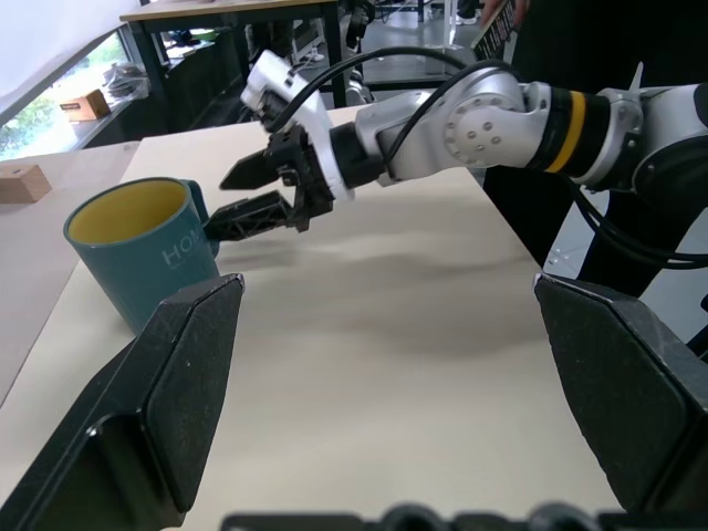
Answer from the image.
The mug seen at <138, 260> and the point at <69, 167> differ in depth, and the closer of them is the mug seen at <138, 260>.
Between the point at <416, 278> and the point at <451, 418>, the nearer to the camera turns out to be the point at <451, 418>.
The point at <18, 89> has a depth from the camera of 94.4 cm.
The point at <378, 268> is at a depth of 36.3 cm.
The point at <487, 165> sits 31.1 cm from the camera.
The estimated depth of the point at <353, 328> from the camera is 31.8 cm.
